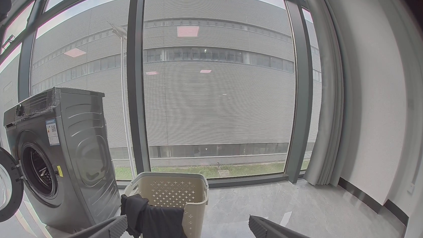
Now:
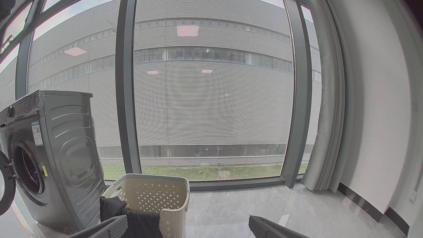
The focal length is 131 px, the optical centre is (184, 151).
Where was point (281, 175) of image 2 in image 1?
[284, 171]
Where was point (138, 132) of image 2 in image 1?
[147, 132]
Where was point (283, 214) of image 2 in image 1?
[288, 210]
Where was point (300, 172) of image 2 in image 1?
[302, 168]
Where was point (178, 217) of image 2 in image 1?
[200, 210]
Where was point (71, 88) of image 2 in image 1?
[78, 88]
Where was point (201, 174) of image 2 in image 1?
[209, 171]
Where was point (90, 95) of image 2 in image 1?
[103, 95]
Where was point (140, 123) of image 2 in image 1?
[150, 122]
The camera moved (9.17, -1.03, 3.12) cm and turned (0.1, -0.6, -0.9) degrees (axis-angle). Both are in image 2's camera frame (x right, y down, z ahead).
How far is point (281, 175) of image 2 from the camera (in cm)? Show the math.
Same point in image 1: (284, 171)
Lens distortion: too large to triangulate
Depth by eye ≈ 119.2 cm
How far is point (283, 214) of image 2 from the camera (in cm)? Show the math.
Same point in image 1: (288, 210)
Lens distortion: too large to triangulate
Depth by eye ≈ 76.7 cm
